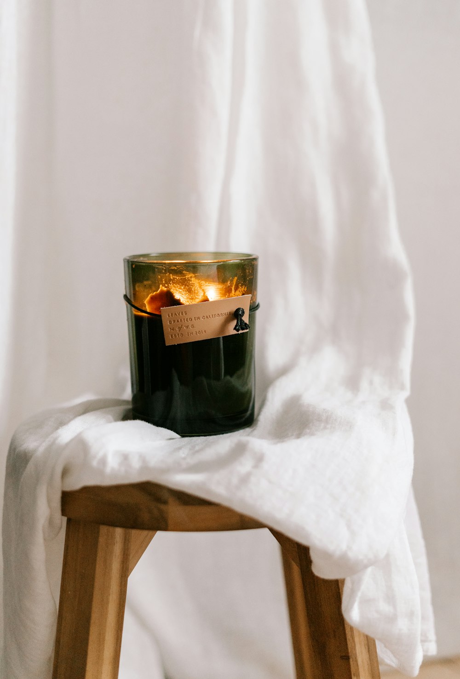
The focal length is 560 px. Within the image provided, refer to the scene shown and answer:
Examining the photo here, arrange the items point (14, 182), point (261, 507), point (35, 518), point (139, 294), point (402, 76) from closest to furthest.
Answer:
1. point (261, 507)
2. point (35, 518)
3. point (139, 294)
4. point (14, 182)
5. point (402, 76)

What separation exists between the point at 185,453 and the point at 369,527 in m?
0.15

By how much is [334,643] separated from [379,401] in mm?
228

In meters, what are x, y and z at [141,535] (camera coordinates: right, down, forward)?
(-0.08, 0.18, 0.52)

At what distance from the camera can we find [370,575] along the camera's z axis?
449 mm

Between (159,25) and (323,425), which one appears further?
(159,25)

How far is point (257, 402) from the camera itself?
2.14 ft

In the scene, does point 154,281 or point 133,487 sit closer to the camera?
point 133,487

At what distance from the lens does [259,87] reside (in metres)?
0.71

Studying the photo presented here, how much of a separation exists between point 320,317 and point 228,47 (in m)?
0.33

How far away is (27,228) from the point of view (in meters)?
0.69

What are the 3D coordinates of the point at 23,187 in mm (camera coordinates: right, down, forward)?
(-247, -182, 671)

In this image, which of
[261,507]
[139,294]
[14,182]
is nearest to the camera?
[261,507]

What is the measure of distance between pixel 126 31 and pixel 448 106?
1.52 ft

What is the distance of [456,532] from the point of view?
0.90 meters

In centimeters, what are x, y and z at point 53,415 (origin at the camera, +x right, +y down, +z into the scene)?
(-18, 8, 56)

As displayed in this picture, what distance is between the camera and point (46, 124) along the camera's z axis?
2.30ft

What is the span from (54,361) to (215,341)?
316mm

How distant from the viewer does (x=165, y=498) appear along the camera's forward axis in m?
0.40

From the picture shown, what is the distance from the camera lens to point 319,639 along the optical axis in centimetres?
46

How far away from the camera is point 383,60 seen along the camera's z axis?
0.81 meters

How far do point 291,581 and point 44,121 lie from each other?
63 centimetres
